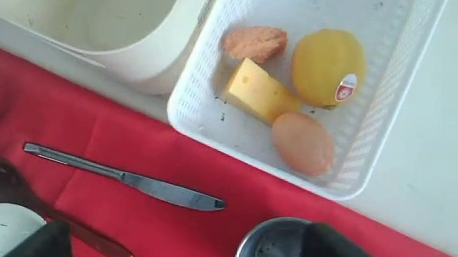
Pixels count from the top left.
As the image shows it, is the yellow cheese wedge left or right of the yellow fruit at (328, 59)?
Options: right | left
left
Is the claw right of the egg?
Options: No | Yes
No
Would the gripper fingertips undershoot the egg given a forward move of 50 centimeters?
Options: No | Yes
No
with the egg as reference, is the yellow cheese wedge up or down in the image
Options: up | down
up
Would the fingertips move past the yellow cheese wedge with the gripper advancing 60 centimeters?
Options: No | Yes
Yes
